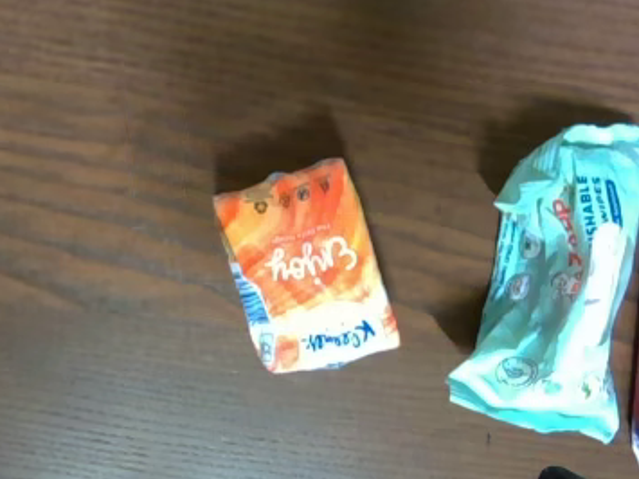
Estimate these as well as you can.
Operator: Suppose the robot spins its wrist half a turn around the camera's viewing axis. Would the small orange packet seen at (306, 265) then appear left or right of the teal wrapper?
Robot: Right.
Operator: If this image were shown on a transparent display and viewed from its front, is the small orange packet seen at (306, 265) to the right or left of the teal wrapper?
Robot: Left.
